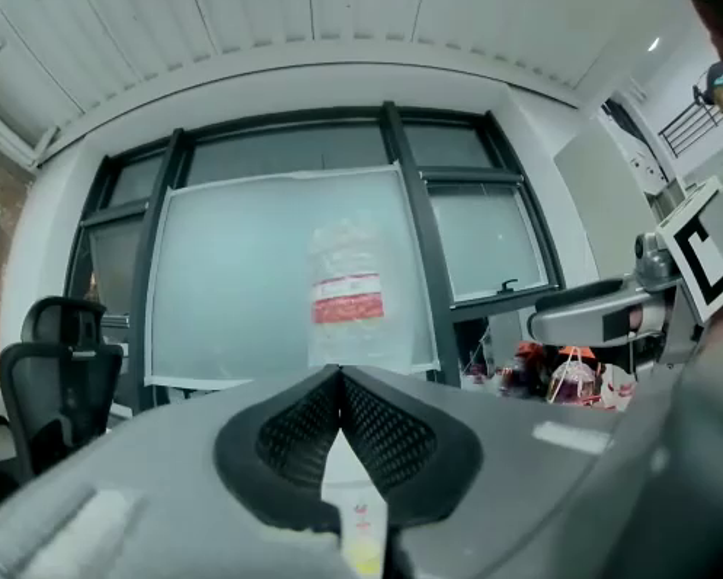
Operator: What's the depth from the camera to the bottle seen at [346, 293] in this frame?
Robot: It's 47.7 cm away.
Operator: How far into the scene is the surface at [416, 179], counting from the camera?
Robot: Maybe 118.0 cm.
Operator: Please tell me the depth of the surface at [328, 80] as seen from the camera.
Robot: It's about 106.8 cm away.
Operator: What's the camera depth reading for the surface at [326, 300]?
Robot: It's 49.3 cm away.
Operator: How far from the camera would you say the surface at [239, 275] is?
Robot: 106.6 cm, roughly.
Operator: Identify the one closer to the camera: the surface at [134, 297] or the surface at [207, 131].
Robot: The surface at [134, 297] is nearer.
